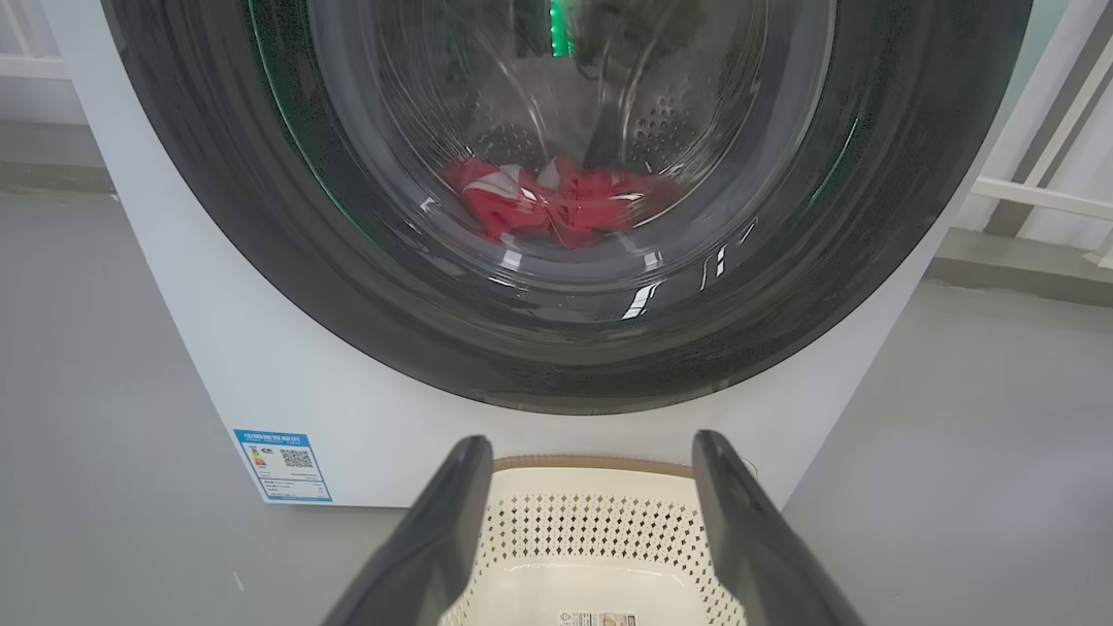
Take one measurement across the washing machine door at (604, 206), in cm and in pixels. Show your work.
Real size ≈ 46.1 cm
Opposite edges: (204, 206), (944, 206)
Size in the image = 944 - 204 = 740 px
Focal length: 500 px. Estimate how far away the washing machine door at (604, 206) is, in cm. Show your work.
Distance = focal length × real size / size in the image = 500 × 46.1 / 740 = 31.1 cm
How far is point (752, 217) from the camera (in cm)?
36.1
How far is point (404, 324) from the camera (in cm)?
36.6
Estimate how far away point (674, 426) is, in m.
0.49
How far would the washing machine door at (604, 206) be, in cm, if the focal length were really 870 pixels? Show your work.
Distance = focal length × real size / size in the image = 870 × 46.1 / 740 = 54.2 cm
